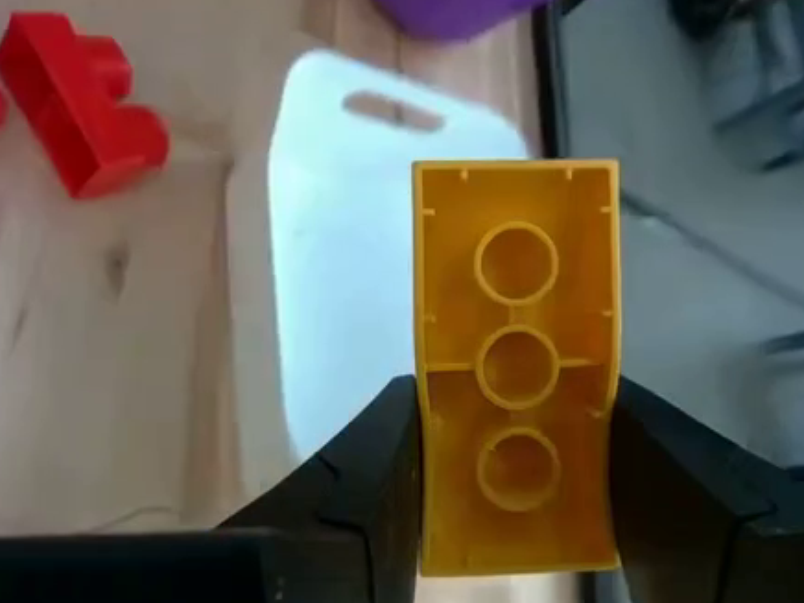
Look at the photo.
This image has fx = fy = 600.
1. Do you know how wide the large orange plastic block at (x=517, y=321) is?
3.0 cm.
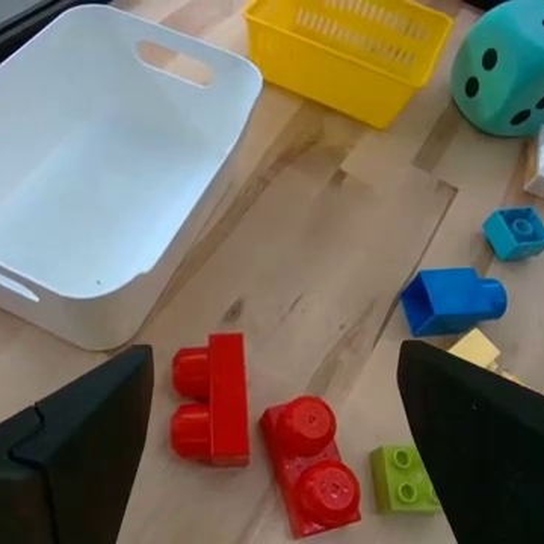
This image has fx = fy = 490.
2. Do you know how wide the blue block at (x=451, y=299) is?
4.0 cm.
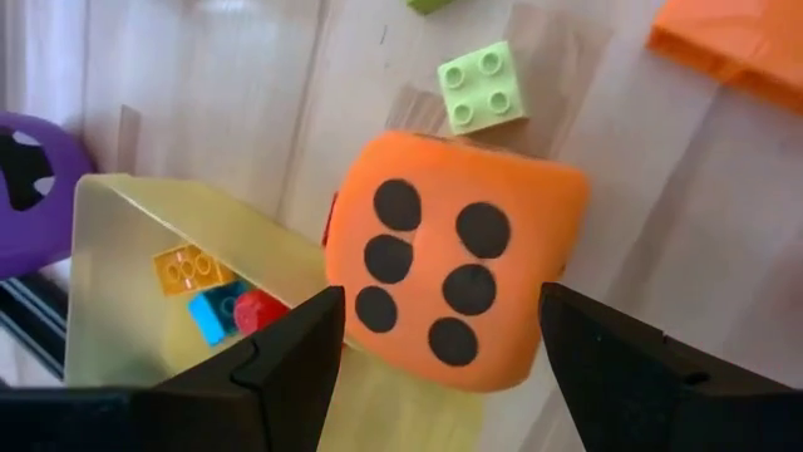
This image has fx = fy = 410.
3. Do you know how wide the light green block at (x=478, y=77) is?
3.1 cm.
